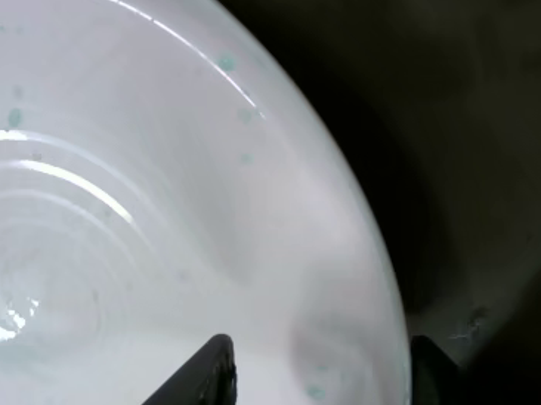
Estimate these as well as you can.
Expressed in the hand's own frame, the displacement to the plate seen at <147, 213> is 4 cm to the left, 2 cm up and 2 cm forward.
